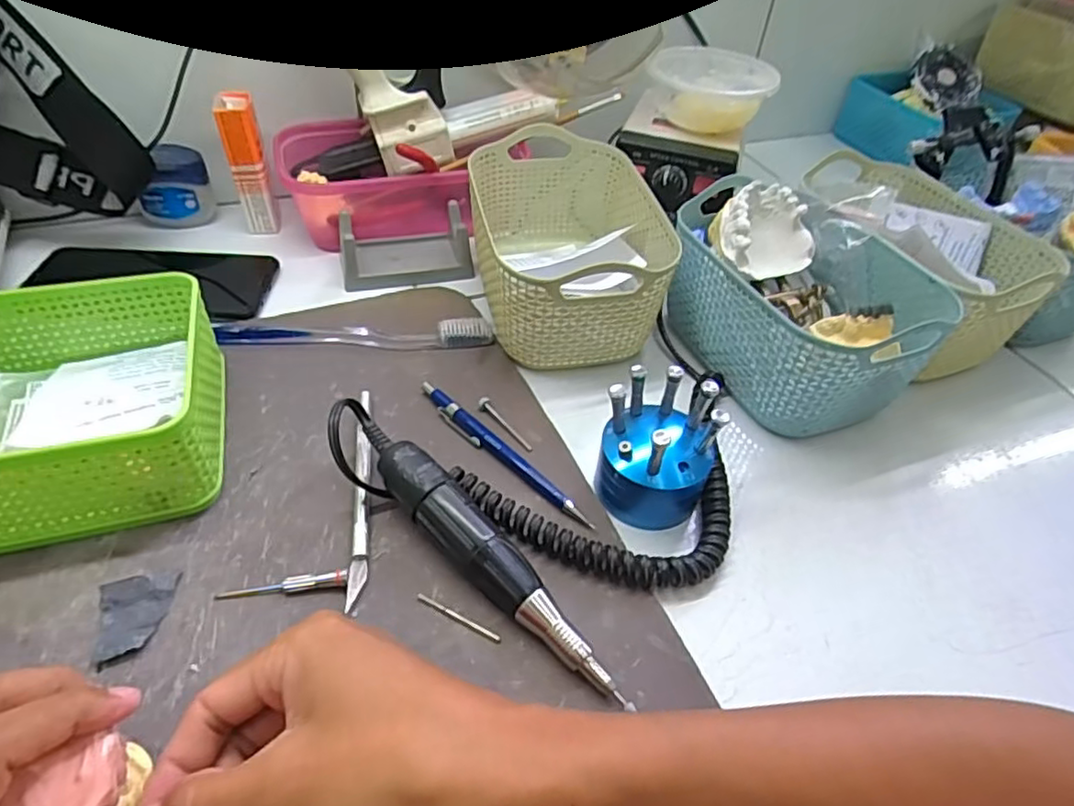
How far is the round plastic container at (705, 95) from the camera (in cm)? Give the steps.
Edge pixels: (646, 68), (777, 90)
Real span across the view: about 11.1 cm
Span in pixels = sqrt((777 - 646)^2 + (90 - 68)^2) = 133 px
Focal length: about 650 px
Depth = focal length * real span / span in pixels = 650 * 11.1 / 133 = 54.2 cm
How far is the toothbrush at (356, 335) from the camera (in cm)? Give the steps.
Edge pixels: (216, 339), (493, 332)
Real span across the view: about 18.4 cm
Span in pixels = sqrt((493 - 216)^2 + (339 - 332)^2) = 277 px
Depth = focal length * real span / span in pixels = 650 * 18.4 / 277 = 43.2 cm
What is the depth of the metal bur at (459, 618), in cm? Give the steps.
Edge pixels: (417, 595), (501, 641)
Real span across the view: about 4.4 cm
Span in pixels = sqrt((501 - 417)^2 + (641 - 595)^2) = 96 px
Depth = focal length * real span / span in pixels = 650 * 4.4 / 96 = 29.8 cm
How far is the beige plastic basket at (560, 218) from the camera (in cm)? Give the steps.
Edge pixels: (557, 125), (557, 370)
Real span across the view: about 17.1 cm
Span in pixels = 370 - 125 = 245 px
Depth = focal length * real span / span in pixels = 650 * 17.1 / 245 = 45.4 cm
